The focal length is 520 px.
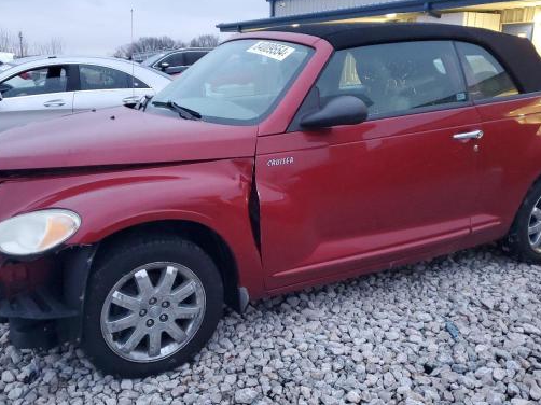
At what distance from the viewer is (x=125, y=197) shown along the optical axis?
249 centimetres

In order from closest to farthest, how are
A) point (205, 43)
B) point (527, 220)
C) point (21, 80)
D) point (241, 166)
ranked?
point (241, 166)
point (527, 220)
point (21, 80)
point (205, 43)

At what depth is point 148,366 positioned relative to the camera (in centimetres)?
272

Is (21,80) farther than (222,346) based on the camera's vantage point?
Yes

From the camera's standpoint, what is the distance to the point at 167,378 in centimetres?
277

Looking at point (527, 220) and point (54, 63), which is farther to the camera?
point (54, 63)

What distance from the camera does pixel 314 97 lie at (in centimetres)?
298

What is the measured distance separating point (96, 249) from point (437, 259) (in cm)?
280

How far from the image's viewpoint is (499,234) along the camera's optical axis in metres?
3.85

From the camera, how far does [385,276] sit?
3924mm

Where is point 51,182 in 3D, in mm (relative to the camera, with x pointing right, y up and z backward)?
(-1048, 96, -2499)

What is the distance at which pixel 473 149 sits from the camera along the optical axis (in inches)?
136

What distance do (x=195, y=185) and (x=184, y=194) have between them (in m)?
0.08

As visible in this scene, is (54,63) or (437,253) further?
(54,63)

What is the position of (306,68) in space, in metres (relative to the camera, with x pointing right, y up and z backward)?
(0.21, 0.77, -3.02)

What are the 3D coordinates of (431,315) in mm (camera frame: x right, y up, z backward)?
(1043, -729, -3398)

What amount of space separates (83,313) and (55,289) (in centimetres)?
23

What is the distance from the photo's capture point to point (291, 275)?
3.01 meters

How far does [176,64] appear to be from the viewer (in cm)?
1433

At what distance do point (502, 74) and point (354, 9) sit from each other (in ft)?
45.8

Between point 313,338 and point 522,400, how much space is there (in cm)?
113

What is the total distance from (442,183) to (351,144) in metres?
0.77

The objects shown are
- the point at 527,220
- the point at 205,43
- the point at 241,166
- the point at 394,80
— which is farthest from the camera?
the point at 205,43
